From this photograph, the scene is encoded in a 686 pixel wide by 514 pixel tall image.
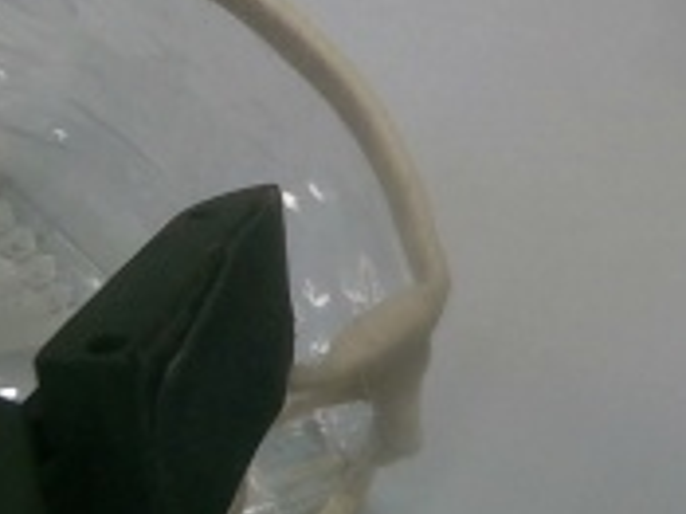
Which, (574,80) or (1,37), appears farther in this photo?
(574,80)

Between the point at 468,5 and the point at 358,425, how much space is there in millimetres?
211

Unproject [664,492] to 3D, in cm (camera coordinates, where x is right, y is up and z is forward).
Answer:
(13.2, -9.7, 34.0)

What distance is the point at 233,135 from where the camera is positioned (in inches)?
13.80

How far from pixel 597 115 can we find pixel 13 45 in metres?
0.256

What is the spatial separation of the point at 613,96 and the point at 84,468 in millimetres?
384

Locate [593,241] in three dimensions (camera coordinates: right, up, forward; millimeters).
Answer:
(114, 7, 376)

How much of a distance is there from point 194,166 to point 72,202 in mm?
45

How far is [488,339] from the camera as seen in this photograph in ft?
1.143

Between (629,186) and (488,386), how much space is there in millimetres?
126

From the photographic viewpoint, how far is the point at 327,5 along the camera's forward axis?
38.9 cm

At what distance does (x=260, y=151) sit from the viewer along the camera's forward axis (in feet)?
1.154

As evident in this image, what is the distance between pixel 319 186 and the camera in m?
0.352

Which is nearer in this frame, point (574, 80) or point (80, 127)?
point (80, 127)

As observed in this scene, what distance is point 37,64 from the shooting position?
1.129 ft

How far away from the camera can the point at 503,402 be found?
340 millimetres

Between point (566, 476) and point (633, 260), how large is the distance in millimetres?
105

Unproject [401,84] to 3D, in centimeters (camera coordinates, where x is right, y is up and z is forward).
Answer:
(2.7, 7.8, 38.3)

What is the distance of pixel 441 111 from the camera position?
0.383 metres

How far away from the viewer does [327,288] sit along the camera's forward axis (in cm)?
34.3
